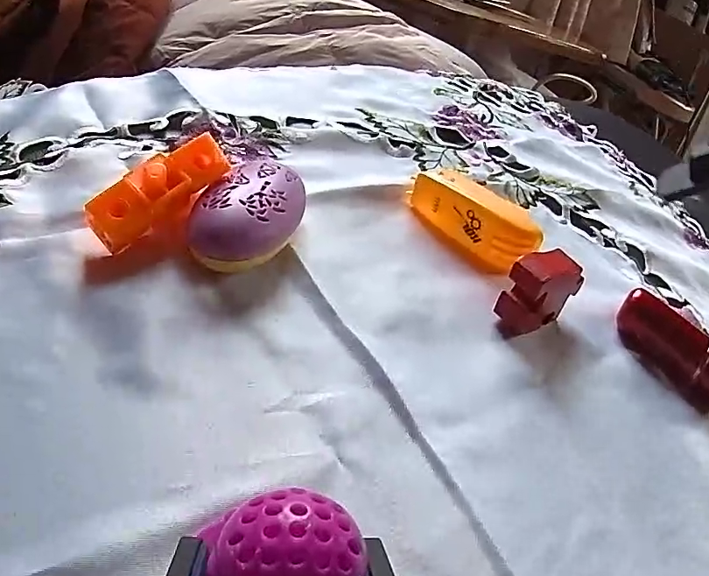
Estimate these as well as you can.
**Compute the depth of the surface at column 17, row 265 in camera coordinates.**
18.0 centimeters

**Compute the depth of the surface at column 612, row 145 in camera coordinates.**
50.8 centimeters

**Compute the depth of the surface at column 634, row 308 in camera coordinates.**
24.0 centimeters

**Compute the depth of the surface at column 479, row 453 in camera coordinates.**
16.4 centimeters

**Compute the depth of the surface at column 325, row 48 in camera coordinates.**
54.2 centimeters

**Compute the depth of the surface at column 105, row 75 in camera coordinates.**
49.6 centimeters

